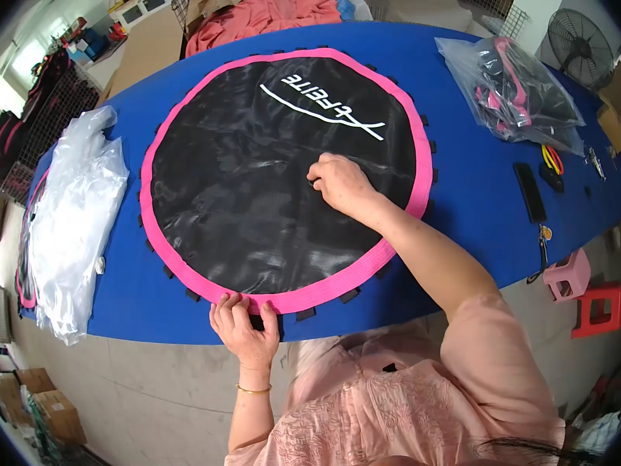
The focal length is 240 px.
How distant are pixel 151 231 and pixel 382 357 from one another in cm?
56.3

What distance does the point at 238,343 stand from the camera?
358mm

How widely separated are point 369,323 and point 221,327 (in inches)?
10.50

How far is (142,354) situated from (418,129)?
1669 mm

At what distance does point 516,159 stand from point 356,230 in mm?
526

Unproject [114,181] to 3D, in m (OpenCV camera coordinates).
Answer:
(-0.553, -0.144, 0.494)

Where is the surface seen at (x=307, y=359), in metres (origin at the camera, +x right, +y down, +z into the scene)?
(-0.007, 0.294, 0.503)

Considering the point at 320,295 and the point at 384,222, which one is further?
the point at 320,295

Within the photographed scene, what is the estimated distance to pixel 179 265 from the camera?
44.3cm

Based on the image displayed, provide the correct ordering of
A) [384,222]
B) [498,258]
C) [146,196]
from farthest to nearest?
[146,196] > [498,258] > [384,222]

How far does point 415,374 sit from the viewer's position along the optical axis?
23.0 centimetres

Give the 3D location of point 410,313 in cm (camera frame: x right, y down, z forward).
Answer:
(19.6, 15.9, 42.3)

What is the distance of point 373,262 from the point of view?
39.9 centimetres

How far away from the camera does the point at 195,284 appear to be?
0.431 meters

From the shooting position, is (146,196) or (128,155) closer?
(146,196)

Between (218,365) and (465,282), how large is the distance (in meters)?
1.203

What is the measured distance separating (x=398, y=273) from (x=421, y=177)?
0.205 metres

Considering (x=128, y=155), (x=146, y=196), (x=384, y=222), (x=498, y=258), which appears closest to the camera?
(x=384, y=222)

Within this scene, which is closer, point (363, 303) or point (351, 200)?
point (351, 200)

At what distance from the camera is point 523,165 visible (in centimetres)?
43.9

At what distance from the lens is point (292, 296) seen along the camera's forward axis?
1.359ft

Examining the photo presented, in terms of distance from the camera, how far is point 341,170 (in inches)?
14.75

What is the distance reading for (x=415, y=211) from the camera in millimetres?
431
